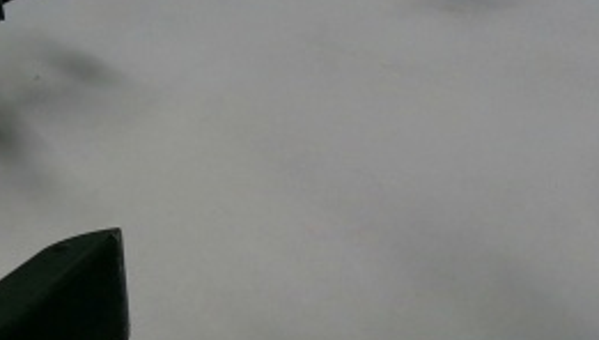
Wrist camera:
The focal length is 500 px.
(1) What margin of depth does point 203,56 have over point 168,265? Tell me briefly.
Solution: Estimated 12.5 cm.
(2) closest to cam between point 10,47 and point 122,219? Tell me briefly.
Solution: Point 122,219, by the look of it.
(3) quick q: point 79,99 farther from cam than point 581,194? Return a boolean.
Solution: True
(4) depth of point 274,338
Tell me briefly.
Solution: Its depth is about 18.4 cm.
